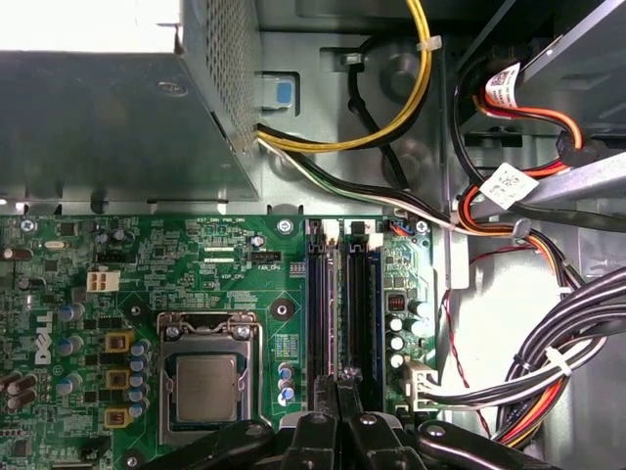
Q: I'm about to grab the CPU @ 206,388. How wide is it? Tell me briefly.
A: Approximately 31 millimeters.
Q: Let me know the depth of the CPU @ 206,388. Tell me briefly.
A: Maybe 192 millimeters.
